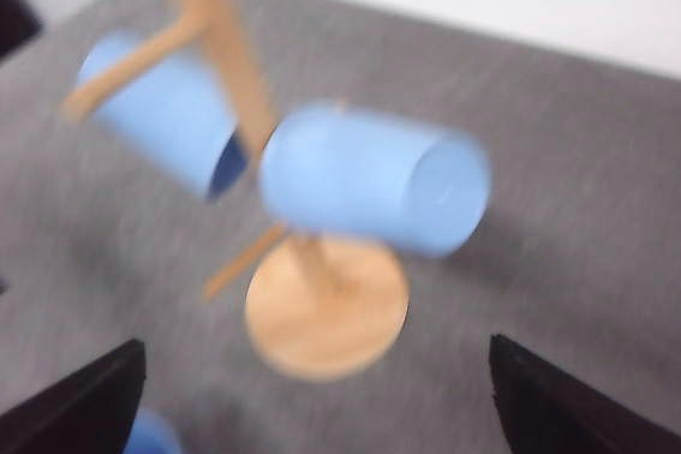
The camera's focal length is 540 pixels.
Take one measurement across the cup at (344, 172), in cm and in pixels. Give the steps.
True size ≈ 12.4 cm
Edges: (263, 156), (487, 200)
Size in pixels = √((487 - 263)² + (200 - 156)²) = 228 px
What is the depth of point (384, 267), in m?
0.502
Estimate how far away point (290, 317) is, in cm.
48.6
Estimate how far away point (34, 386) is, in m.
0.501
